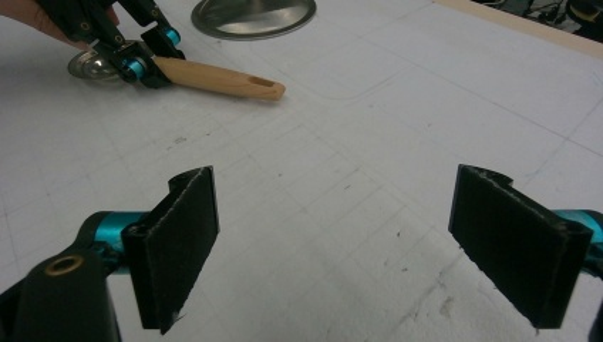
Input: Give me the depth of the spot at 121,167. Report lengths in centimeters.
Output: ~21.3 centimeters.
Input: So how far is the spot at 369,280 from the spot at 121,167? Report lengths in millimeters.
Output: ~178 millimeters.
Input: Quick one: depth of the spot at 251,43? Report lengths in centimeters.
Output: ~31.9 centimeters.
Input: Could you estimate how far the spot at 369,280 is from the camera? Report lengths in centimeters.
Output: ~15.7 centimeters.
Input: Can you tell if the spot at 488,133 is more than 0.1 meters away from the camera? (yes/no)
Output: Yes.
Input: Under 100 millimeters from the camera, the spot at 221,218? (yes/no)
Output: No.
